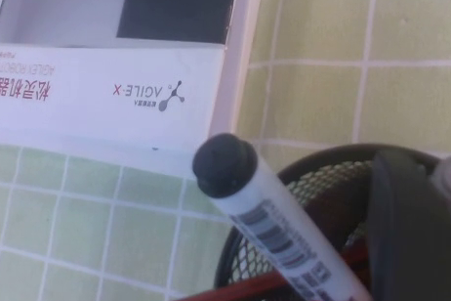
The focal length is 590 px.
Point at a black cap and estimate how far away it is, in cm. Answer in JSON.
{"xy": [225, 159], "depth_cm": 13.4}
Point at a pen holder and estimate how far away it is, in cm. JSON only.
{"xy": [328, 181], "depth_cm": 17.3}
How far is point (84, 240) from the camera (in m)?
0.345
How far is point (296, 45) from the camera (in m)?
0.292
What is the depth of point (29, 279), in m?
0.364
